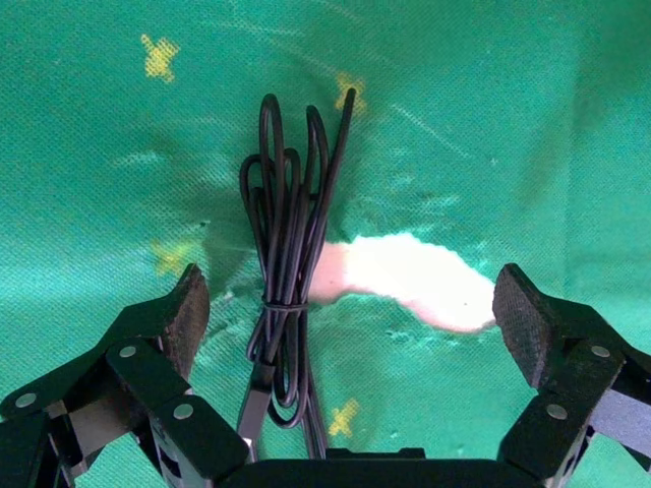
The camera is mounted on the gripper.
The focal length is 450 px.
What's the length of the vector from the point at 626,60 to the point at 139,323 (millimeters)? 212 millimeters.
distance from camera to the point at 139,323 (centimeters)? 11.0 centimeters.
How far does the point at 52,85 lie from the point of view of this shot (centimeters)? 14.7 centimeters.
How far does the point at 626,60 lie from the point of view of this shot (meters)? 0.186 meters.
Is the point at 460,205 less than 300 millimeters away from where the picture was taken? Yes.
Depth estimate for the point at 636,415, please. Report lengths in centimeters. 9.5 centimeters.
